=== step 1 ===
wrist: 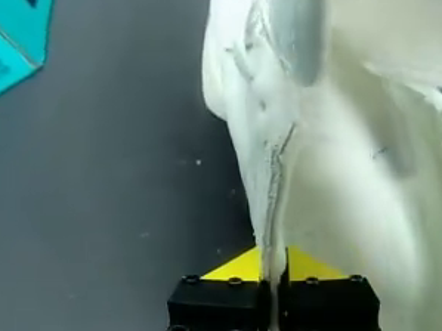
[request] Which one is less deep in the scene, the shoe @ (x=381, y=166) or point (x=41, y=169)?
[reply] shoe @ (x=381, y=166)
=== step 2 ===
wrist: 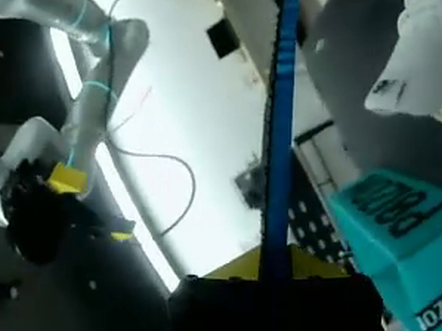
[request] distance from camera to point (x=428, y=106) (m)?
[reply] 0.161
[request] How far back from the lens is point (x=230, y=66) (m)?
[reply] 3.122
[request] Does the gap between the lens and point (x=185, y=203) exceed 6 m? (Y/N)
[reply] N.
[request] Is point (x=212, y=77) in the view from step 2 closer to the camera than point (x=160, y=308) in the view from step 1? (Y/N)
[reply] N.
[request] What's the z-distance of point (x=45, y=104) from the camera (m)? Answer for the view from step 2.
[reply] 3.120
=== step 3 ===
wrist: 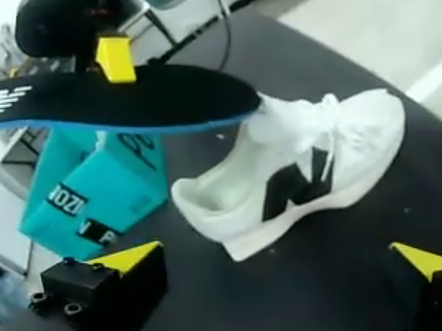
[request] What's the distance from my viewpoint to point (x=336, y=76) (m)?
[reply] 0.481
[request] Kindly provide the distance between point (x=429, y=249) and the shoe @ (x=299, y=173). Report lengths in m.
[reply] 0.160
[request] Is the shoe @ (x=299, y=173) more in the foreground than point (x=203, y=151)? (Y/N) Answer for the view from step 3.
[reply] Y.
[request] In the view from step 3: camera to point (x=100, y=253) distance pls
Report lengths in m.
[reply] 0.582
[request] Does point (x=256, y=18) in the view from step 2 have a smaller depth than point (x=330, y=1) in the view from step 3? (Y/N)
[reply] N.
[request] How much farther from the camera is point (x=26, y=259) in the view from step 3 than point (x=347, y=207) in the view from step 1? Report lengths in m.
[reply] 2.517
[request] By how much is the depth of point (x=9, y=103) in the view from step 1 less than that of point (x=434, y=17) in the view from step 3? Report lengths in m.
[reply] 1.191
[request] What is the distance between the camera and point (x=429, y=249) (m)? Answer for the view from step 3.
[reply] 0.254
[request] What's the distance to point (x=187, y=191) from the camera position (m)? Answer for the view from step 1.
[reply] 0.191
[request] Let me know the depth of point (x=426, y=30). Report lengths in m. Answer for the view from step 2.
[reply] 0.162
